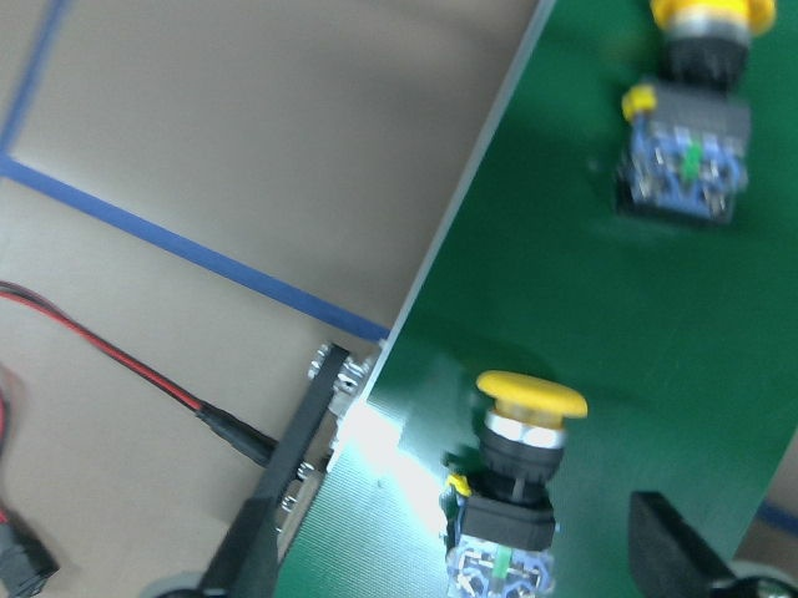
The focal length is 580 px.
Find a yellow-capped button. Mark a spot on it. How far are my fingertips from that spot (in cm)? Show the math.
Where the fingertips would meet: pixel (447, 508), depth ≈ 16.0 cm
Yellow-capped button: pixel (536, 401), depth ≈ 20.6 cm
Ahead = object depth - fingertip depth = 20.6 - 16.0 = 4.6 cm
Right of the fingertips ≈ 3.5 cm
Down from the fingertips ≈ -2.2 cm
Distance = √(ahead² + right² + down²) = √(4.6² + 3.5² + (-2.2)²) = 6.2 cm
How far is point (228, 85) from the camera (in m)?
0.304
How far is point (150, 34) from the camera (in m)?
0.306
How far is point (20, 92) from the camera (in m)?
0.309
